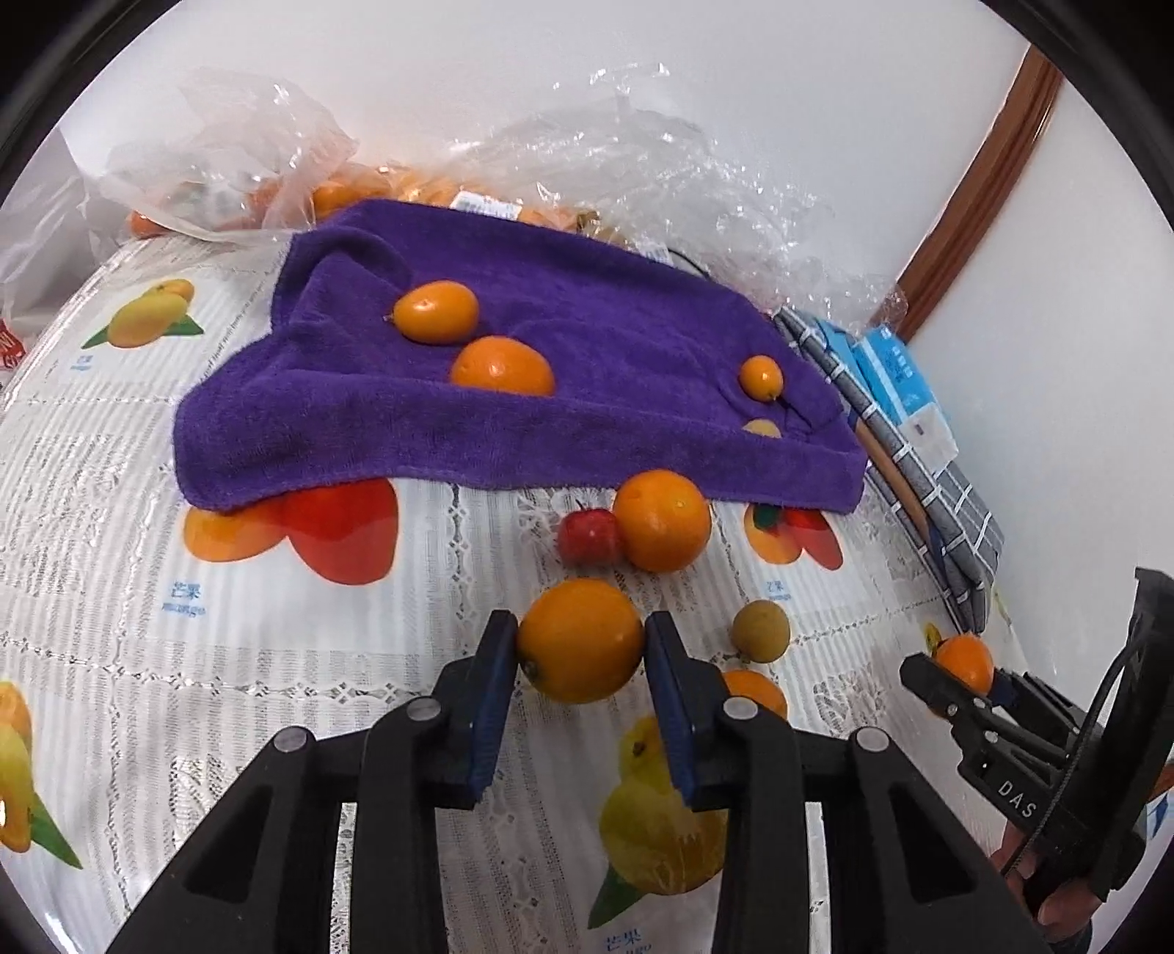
### What's the actual width across the orange?
A. 3 cm
B. 7 cm
A

### Which one is deeper in the image, the orange or the yellowish round fruit at (761,629)?
A. the yellowish round fruit
B. the orange
A

### For the small red fruit at (587,535) and the purple towel, which is farther from the camera?
A. the small red fruit
B. the purple towel
B

